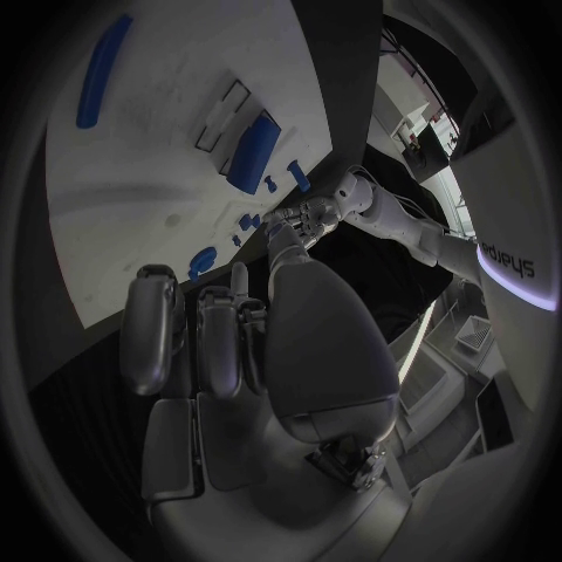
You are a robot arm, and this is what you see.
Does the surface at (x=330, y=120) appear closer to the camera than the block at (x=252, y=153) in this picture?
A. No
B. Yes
A
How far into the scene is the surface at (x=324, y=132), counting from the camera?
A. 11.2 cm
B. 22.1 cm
B
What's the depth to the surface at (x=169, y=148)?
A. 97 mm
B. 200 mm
A
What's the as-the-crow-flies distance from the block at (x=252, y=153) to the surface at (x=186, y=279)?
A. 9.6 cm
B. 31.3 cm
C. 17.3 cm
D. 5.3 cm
B
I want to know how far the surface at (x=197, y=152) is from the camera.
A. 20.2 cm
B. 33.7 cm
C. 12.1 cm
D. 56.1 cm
C
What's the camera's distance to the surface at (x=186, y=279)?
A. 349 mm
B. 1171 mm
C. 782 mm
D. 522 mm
A
